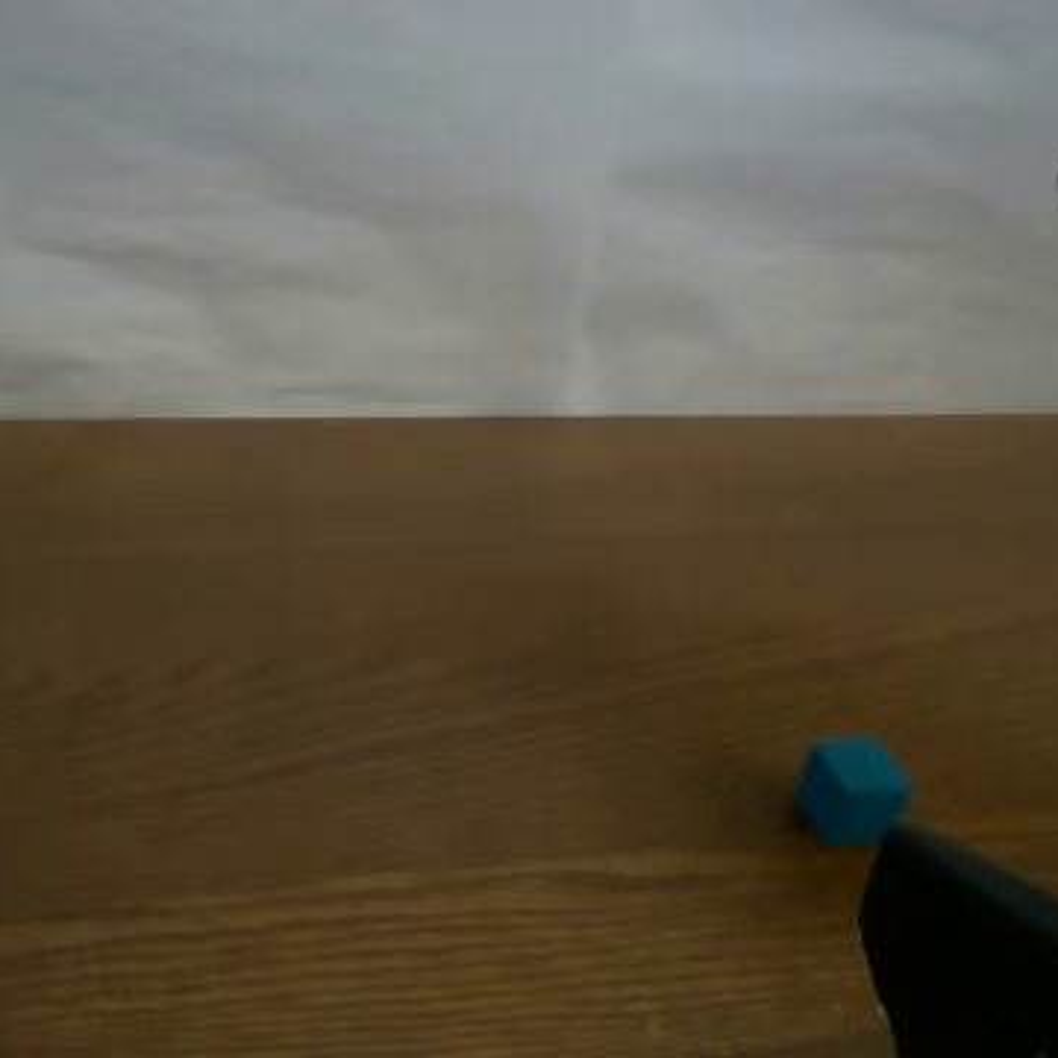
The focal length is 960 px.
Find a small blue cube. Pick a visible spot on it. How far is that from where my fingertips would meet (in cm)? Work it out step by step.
Where the fingertips would meet: pixel (398, 883), depth ≈ 9.6 cm
Small blue cube: pixel (859, 789), depth ≈ 33.0 cm
Forward = object depth - fingertip depth = 33.0 - 9.6 = 23.4 cm
Right of the fingertips ≈ 16.1 cm
Down from the fingertips ≈ 5.4 cm
Total distance = sqrt(forward^2 + right^2 + down^2) = sqrt(23.4^2 + 16.1^2 + 5.4^2) = 28.9 cm
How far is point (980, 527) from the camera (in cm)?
57.6
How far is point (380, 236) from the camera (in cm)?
59.5
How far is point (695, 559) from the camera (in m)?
0.514
